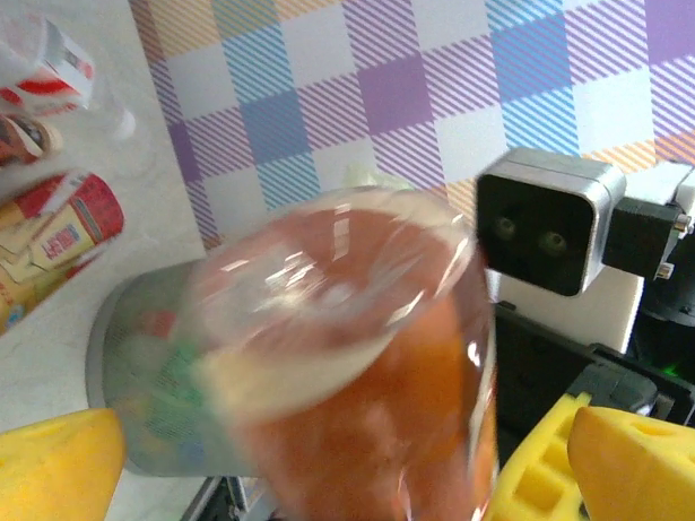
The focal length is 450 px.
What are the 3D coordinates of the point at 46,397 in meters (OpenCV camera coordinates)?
(-0.234, 0.106, 0.338)

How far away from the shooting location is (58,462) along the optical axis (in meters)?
0.072

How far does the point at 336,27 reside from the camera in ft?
1.950

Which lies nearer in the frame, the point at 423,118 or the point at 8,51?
the point at 8,51

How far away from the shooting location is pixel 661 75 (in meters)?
0.552

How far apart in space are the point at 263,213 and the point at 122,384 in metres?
0.356

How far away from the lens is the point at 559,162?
0.148m

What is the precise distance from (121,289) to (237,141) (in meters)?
0.306

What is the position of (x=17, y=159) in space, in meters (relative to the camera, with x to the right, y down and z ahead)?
(-0.238, -0.072, 0.314)

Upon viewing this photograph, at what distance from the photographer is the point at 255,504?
58.8 centimetres

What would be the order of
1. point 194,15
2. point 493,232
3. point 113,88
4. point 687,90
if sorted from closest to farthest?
point 493,232 < point 113,88 < point 687,90 < point 194,15

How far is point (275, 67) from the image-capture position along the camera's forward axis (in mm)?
617

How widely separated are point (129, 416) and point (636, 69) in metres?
0.685

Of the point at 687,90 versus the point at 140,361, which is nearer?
the point at 140,361

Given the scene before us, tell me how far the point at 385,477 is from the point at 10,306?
273 mm

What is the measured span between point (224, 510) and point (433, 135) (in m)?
0.550

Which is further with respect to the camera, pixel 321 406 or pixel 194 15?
pixel 194 15

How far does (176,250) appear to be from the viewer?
0.547 m

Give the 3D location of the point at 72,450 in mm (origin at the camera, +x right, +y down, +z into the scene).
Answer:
(-48, 33, 76)

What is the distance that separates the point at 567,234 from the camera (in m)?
0.143

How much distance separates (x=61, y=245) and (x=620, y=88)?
637 mm

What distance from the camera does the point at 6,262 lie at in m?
0.261

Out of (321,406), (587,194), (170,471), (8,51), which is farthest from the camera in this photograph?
(170,471)
